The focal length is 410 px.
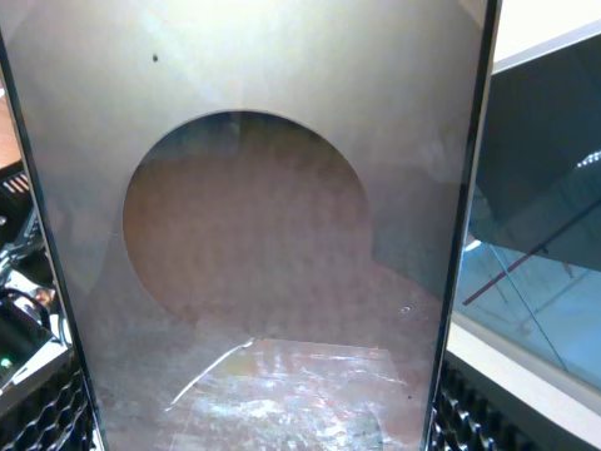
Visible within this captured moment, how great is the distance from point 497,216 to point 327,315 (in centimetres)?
100.6

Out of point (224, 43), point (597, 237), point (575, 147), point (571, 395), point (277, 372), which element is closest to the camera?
point (224, 43)

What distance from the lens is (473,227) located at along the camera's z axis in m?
1.096

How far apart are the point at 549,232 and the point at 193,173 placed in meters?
0.965

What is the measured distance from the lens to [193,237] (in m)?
0.078

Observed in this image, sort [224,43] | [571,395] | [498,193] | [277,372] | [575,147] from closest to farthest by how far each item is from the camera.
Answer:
[224,43]
[277,372]
[575,147]
[498,193]
[571,395]

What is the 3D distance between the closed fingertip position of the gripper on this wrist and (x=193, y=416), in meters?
0.020

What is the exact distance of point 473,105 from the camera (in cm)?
7.1

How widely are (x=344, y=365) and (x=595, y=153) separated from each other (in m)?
0.726

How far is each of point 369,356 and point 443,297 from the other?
2.0cm

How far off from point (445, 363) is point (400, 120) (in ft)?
0.166

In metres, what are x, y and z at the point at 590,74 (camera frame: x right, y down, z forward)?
(0.376, -0.197, 0.553)

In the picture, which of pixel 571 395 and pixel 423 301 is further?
pixel 571 395

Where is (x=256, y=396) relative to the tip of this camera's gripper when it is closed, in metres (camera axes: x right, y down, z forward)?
(-0.002, 0.005, -0.004)

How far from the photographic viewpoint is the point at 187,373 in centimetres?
8.8

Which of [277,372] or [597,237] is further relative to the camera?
[597,237]

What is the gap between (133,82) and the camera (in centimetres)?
6.7

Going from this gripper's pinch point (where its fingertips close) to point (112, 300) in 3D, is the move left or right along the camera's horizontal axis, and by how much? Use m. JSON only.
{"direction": "left", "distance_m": 0.031}

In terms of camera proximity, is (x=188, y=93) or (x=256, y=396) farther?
(x=256, y=396)

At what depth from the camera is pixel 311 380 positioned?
9.0 cm

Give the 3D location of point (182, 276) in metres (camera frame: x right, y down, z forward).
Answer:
(-0.024, 0.010, 0.080)

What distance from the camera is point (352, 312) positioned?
0.277 feet

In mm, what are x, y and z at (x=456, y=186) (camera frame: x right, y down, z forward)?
(28, -7, 76)

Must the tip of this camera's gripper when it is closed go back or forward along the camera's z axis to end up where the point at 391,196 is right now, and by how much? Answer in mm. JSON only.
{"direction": "back", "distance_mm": 19}

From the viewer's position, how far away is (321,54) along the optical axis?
67 mm

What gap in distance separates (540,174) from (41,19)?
86.6cm

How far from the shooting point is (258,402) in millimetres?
92
